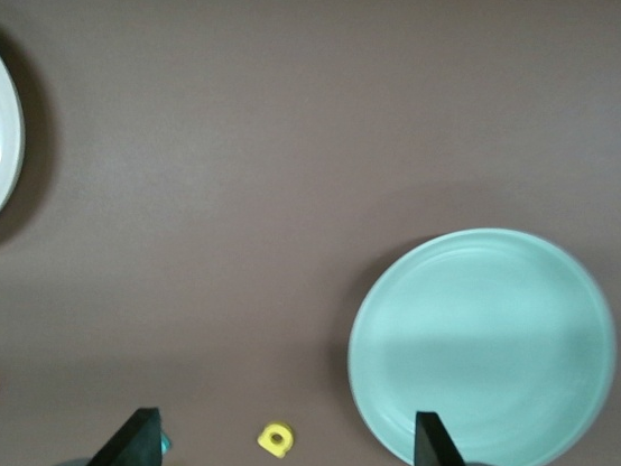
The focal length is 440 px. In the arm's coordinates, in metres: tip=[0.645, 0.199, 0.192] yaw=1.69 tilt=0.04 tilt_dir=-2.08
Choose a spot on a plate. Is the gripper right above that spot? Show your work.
Plate: at (485, 329)
Where the gripper would land: (312, 316)
Error right in the picture ~ 0.139 m
Error up in the picture ~ -0.012 m
Picture right, in the arm's axes = (cos(yaw), sin(yaw)) = (cos(1.69), sin(1.69)) = (-0.119, 0.993)
Picture up, in the arm's axes = (-sin(yaw), cos(yaw)) = (-0.993, -0.119)
Move = error right * picture right + error up * picture up = 0.139 * (-0.119, 0.993) + (-0.012) * (-0.993, -0.119) = (-0.005, 0.139) m
Target = tip + move = (0.645, 0.199) + (-0.005, 0.139) = (0.640, 0.338) m
Distance to move = sqrt((-0.005)**2 + 0.139**2) = 0.139 m
Lined up (within 0.02 m)? 0.139 >= 0.02, so no
